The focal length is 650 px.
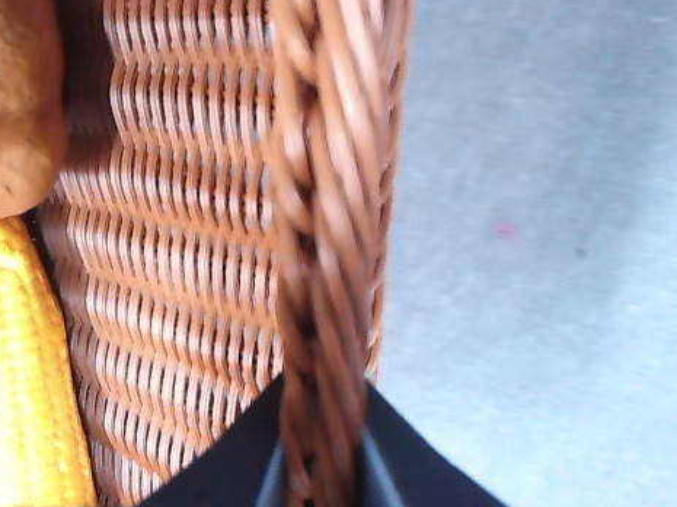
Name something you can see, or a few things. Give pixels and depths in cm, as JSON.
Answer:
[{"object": "yellow corn cob", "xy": [3, 379], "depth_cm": 20.5}]

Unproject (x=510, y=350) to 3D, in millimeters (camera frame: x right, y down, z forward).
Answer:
(87, 49, 333)

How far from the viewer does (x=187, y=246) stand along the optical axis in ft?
0.625

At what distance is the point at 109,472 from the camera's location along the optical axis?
223mm

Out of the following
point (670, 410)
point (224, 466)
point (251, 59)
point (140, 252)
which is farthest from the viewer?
point (670, 410)

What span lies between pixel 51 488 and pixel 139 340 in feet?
0.189

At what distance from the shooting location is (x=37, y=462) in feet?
0.688

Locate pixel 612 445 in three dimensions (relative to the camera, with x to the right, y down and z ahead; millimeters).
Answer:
(135, 95, 328)

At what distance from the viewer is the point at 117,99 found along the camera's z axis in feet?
0.644

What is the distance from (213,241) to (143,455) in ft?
0.262

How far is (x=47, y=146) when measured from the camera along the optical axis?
0.188 meters

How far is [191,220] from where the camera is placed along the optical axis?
18.8 cm

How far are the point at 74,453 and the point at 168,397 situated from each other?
0.149 feet

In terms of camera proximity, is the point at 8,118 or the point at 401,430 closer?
the point at 401,430

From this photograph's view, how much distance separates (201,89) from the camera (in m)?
0.179

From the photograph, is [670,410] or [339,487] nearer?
[339,487]

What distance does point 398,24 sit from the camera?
0.097 metres
